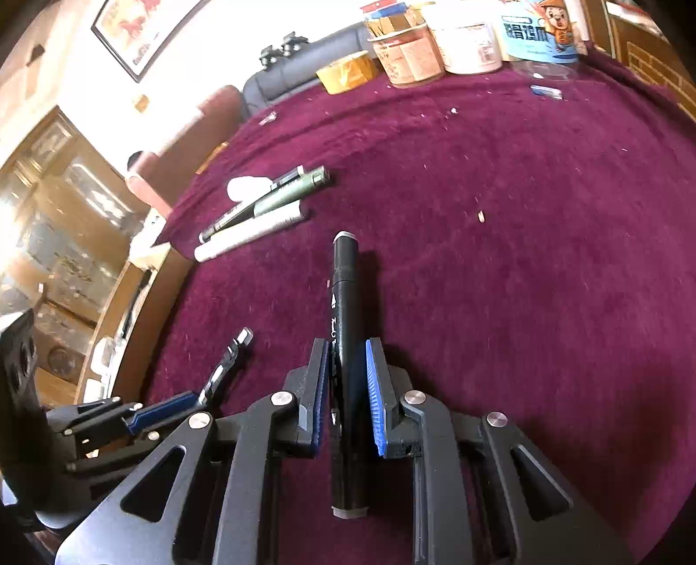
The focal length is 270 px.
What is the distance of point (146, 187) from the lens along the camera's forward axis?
3.320ft

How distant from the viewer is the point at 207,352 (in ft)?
0.614

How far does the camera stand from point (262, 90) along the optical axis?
122.0 centimetres

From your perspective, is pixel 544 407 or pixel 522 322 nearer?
pixel 544 407

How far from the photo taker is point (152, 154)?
983mm

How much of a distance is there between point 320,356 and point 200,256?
225mm

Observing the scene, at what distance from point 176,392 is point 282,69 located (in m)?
1.588

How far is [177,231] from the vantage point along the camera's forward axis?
0.374m

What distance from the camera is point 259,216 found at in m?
0.242

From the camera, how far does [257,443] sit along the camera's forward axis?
0.060m

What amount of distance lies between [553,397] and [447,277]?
80 mm

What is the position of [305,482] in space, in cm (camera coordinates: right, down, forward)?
(-2.1, 9.9, 10.5)

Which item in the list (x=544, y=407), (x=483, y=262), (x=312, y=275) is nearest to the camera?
(x=544, y=407)

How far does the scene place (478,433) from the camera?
0.064 meters

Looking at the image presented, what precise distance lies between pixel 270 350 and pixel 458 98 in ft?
0.970

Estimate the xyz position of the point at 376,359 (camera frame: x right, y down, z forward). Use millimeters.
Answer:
(11, 30, 103)

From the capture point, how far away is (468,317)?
11.6 cm

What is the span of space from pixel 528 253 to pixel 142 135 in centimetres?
300.8

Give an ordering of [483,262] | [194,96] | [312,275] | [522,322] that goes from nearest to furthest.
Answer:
1. [522,322]
2. [483,262]
3. [312,275]
4. [194,96]

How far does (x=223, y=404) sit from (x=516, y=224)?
0.212 meters

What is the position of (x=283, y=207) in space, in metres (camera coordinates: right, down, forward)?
(-0.053, -0.062, 0.214)

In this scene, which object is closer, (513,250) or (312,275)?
(513,250)

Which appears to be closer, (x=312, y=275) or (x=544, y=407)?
(x=544, y=407)
